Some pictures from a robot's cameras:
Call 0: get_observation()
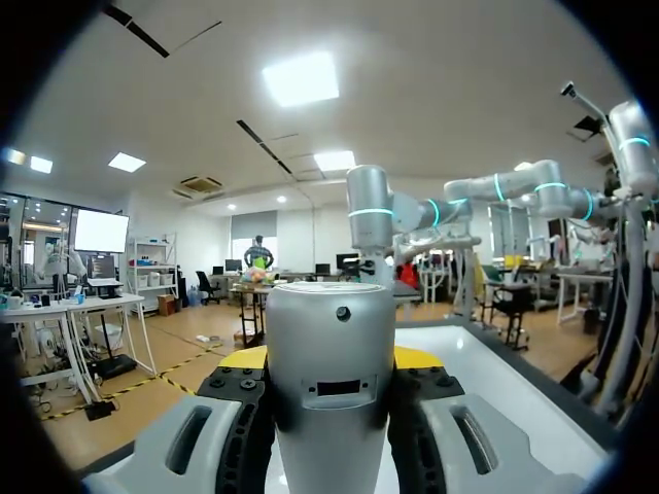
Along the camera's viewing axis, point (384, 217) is 0.5 m out.
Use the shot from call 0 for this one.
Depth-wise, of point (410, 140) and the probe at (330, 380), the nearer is the probe at (330, 380).
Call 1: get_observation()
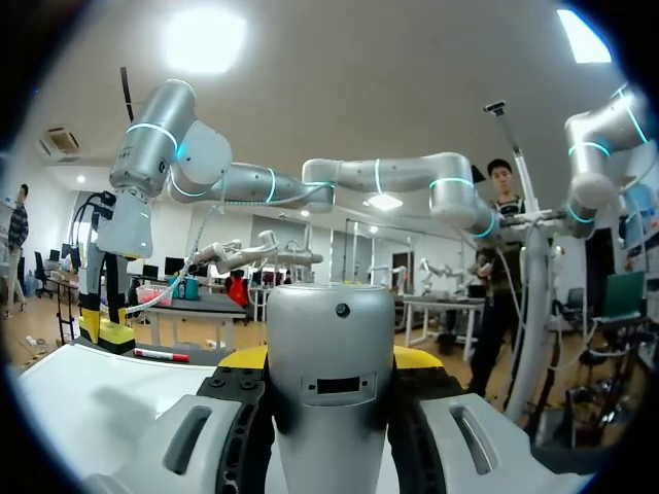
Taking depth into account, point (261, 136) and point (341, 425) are 2.9 m apart.
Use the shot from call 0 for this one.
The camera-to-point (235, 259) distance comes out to 5.2 m.
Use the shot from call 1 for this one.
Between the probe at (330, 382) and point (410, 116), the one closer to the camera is the probe at (330, 382).
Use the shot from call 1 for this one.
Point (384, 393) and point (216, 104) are 2.6 m apart.
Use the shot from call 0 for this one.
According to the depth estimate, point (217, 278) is 4.9 m from the camera.
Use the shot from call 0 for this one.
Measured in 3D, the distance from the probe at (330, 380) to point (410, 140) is 3.2 m.
